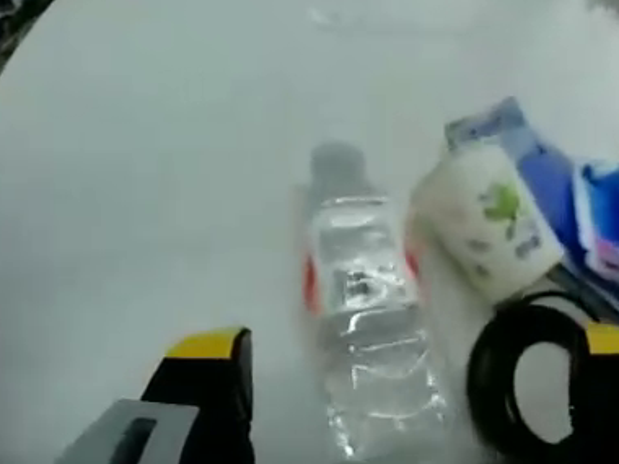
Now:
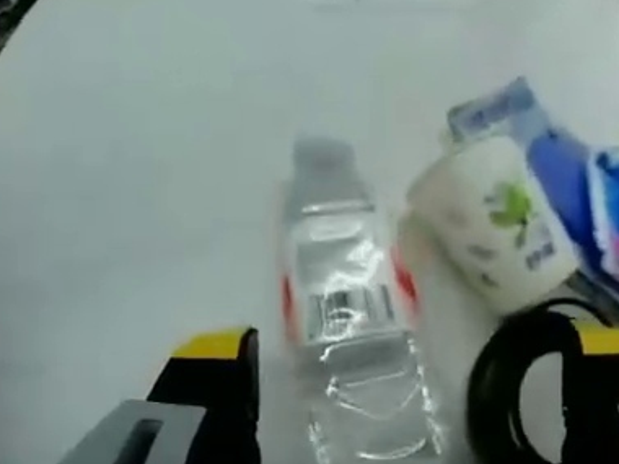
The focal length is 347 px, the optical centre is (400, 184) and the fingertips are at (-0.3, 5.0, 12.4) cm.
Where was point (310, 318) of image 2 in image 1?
[332, 293]
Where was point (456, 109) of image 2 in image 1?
[453, 125]
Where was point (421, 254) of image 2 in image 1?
[423, 252]
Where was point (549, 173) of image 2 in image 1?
[538, 183]
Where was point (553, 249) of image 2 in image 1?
[539, 242]
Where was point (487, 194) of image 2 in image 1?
[482, 193]
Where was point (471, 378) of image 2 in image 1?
[469, 365]
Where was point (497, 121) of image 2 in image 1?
[490, 136]
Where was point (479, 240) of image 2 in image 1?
[475, 234]
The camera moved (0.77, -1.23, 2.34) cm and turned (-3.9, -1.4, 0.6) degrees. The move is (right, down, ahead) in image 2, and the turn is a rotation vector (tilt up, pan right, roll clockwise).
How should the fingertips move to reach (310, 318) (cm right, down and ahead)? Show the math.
In image 1: (332, 293)
Lens distortion: too large to triangulate
Depth by eye ≈ 11.2 cm
Right of the camera ≈ -3.1 cm
Down from the camera ≈ 4.7 cm
Offset = (right, down, depth) − fingertips = (-3.1, 4.7, 11.2) − (-0.3, 5.0, 12.4) = (-2.8, -0.3, -1.2) cm
Between the fingers? maybe
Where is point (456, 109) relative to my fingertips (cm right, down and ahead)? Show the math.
In image 1: (453, 125)
Lens distortion: too large to triangulate
Depth by eye ≈ 25.0 cm
Right of the camera ≈ 4.2 cm
Down from the camera ≈ -5.5 cm
Offset = (right, down, depth) − fingertips = (4.2, -5.5, 25.0) − (-0.3, 5.0, 12.4) = (4.5, -10.5, 12.6) cm
Between the fingers? no
